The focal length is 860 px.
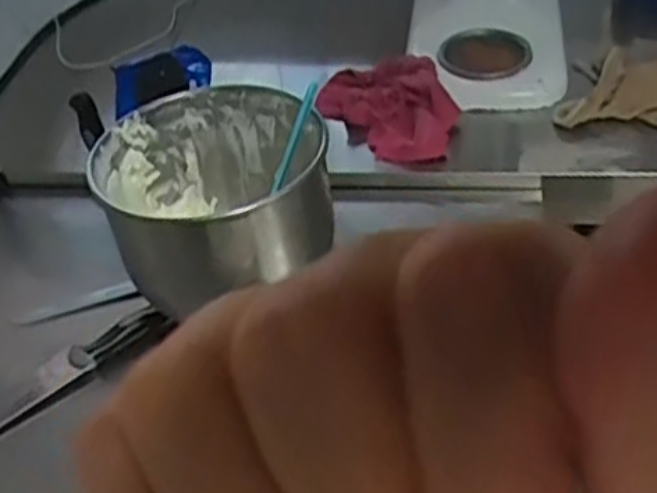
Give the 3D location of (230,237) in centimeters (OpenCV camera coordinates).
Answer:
(-9.1, -0.8, 80.6)

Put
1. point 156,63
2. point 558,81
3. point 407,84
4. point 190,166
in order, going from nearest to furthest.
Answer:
point 190,166 → point 156,63 → point 407,84 → point 558,81

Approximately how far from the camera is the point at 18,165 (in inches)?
52.11

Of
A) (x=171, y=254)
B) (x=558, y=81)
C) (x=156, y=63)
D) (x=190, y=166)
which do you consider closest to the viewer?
(x=171, y=254)

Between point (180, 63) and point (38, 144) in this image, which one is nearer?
point (180, 63)

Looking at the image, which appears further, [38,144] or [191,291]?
[38,144]

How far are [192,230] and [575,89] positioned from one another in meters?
0.942

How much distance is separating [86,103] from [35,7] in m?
0.327

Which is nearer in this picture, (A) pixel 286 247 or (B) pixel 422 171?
(A) pixel 286 247

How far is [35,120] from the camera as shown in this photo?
131.3cm

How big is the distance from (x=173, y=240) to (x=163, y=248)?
1.9 cm

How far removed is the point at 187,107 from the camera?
921mm

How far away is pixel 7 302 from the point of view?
1.565 meters

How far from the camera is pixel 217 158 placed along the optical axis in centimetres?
97.3

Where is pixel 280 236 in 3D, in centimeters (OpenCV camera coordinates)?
(-4.7, -1.0, 83.8)

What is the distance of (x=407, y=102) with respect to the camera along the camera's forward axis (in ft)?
4.038

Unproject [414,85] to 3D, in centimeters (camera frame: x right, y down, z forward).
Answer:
(12.4, -23.2, 123.4)

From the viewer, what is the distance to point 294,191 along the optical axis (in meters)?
0.810

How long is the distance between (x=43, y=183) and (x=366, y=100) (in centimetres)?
52.3

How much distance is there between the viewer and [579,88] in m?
1.488

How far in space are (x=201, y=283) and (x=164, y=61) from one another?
0.405m

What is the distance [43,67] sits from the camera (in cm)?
130.6

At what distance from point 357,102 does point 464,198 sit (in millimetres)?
237
